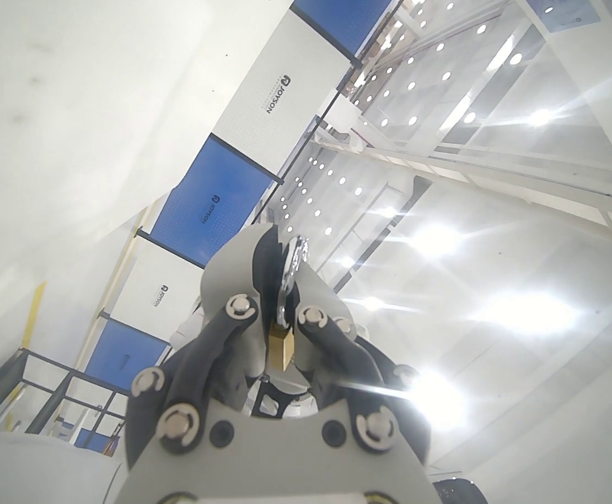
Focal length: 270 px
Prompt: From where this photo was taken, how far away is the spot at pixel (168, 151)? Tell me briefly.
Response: The estimated depth of the spot at pixel (168, 151) from the camera is 339 millimeters.

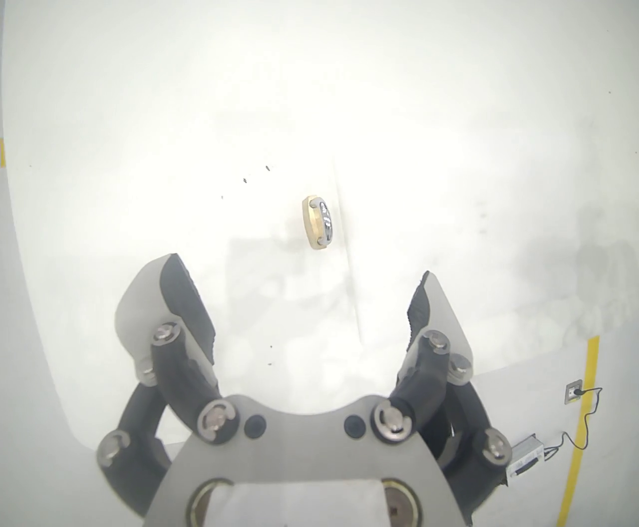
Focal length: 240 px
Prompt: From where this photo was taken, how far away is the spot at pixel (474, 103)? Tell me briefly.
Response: The estimated depth of the spot at pixel (474, 103) from the camera is 244 millimeters.

